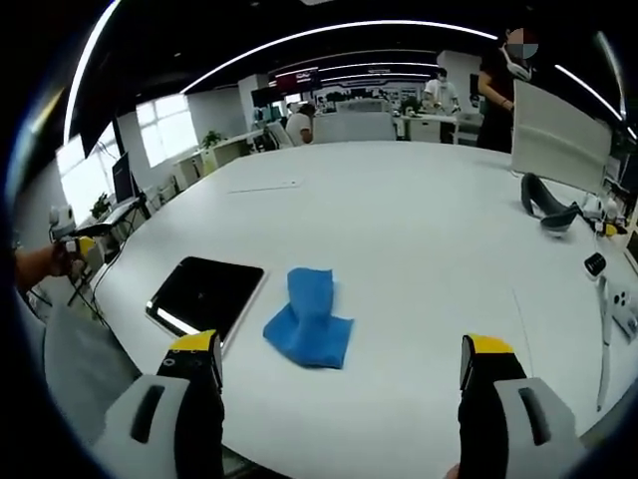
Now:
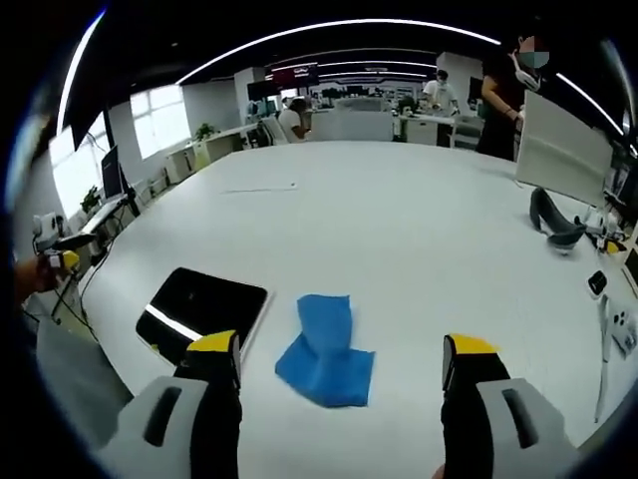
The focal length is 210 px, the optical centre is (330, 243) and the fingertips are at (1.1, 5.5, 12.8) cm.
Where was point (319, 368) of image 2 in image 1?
[299, 331]
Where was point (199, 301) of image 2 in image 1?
[204, 283]
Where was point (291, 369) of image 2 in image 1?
[277, 333]
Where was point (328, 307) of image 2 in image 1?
[313, 279]
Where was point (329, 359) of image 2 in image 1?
[308, 323]
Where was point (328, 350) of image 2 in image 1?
[308, 316]
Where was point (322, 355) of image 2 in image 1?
[302, 320]
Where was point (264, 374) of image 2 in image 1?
[254, 338]
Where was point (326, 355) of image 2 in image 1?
[306, 320]
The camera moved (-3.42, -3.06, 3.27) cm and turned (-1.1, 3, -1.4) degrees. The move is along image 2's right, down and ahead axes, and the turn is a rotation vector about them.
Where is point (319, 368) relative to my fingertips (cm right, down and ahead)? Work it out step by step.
In image 1: (299, 331)
Lens distortion: too large to triangulate
Estimated depth ~ 17.3 cm
Right of the camera ~ -1.0 cm
Down from the camera ~ 11.8 cm
From the fingertips = (right, down, depth) - fingertips = (-1.0, 11.8, 17.3) - (1.1, 5.5, 12.8) = (-2.1, 6.3, 4.5) cm
Between the fingers? no
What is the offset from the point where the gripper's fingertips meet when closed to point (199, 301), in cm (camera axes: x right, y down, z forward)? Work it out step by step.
In image 1: (204, 283)
Lens distortion: too large to triangulate
Estimated depth ~ 25.4 cm
Right of the camera ~ -18.9 cm
Down from the camera ~ 8.5 cm
From the fingertips = (right, down, depth) - fingertips = (-18.9, 8.5, 25.4) - (1.1, 5.5, 12.8) = (-20.0, 3.0, 12.6) cm
Between the fingers? no
